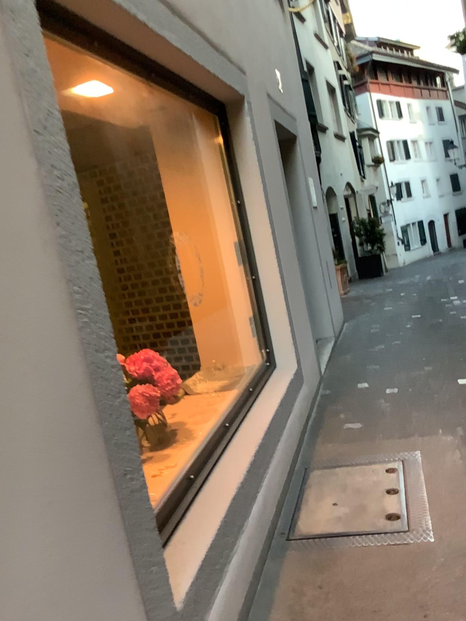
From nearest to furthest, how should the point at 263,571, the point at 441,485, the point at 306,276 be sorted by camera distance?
1. the point at 263,571
2. the point at 441,485
3. the point at 306,276

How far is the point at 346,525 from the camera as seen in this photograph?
2.56 m

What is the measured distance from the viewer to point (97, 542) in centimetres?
129

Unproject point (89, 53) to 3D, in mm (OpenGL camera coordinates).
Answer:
(-485, 867, -2039)

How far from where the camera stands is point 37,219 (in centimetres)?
126

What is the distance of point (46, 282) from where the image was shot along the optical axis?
1262 mm

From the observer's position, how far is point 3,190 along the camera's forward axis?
3.78 feet

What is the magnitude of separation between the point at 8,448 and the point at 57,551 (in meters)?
0.24

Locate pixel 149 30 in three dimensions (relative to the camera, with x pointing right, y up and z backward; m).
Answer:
(-0.31, 1.03, -2.21)

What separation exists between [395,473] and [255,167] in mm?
2005

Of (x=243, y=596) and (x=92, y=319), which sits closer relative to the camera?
(x=92, y=319)

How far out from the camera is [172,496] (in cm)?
219

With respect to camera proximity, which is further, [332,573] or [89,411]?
[332,573]

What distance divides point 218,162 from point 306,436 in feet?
5.79

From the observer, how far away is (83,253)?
56.2 inches

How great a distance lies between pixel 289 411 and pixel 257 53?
2644 mm

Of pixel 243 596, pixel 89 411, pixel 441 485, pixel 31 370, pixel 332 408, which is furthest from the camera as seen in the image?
pixel 332 408

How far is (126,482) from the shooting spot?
1461 mm

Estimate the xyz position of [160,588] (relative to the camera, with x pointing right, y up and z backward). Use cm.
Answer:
(-18, -69, -153)

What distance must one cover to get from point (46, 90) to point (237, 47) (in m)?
2.70

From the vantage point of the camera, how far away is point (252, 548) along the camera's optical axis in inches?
90.5

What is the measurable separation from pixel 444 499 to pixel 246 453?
2.86 feet

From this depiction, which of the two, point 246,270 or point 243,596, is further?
point 246,270
